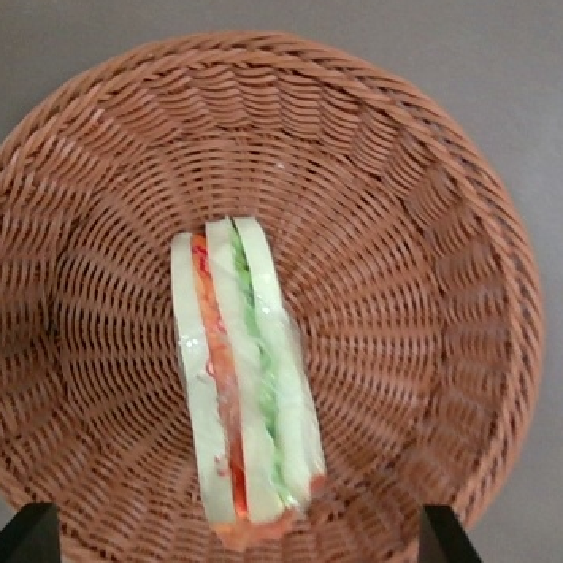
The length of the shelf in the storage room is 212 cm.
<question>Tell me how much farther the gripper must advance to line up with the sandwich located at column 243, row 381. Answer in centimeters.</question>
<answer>Approx. 9.9 centimetres.</answer>
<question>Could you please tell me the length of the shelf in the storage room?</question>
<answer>212 cm</answer>
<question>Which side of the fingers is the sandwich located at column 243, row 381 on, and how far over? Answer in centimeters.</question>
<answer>Left: 0.7 centimetres.</answer>
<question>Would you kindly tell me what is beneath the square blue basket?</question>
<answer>The basket is actually round and reddish-brown, and it rests on a plain grey surface.</answer>
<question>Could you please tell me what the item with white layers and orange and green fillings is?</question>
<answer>It is a sandwich in clear wrapping.</answer>
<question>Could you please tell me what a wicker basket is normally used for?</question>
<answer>Holding or carrying things</answer>
